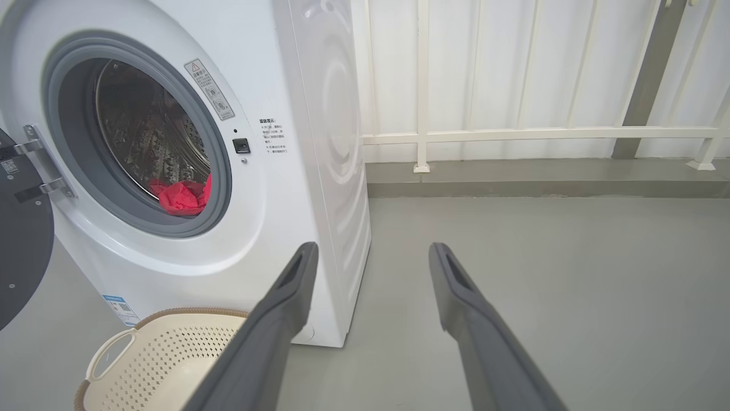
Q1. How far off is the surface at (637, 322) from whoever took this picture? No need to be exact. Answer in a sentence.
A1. Seen from the camera, the surface at (637, 322) lies at a depth of 24 inches.

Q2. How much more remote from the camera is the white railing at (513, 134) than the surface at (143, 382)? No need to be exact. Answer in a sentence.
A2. In this image, the white railing at (513, 134) is behind the surface at (143, 382) by roughly 25 inches.

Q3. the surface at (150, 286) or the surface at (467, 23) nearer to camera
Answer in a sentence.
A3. Of the surface at (150, 286) and the surface at (467, 23), nearest the camera position is the surface at (150, 286).

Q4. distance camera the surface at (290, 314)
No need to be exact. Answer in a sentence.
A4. As far as I can tell, the surface at (290, 314) is 3 inches from the camera.

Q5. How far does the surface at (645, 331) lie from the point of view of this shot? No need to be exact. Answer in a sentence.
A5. The surface at (645, 331) has a depth from the camera of 23 inches.

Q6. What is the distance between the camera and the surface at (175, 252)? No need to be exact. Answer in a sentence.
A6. The estimated depth of the surface at (175, 252) from the camera is 22 inches.

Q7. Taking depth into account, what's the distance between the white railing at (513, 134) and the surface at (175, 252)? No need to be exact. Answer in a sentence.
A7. The white railing at (513, 134) and the surface at (175, 252) sit about 51 inches from each other.

